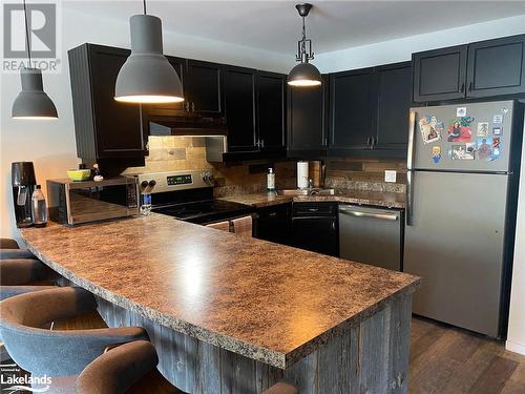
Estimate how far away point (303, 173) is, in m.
4.359
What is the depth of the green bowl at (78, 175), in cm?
257.4
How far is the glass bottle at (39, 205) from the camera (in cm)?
245.9
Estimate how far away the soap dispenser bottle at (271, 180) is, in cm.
425.0
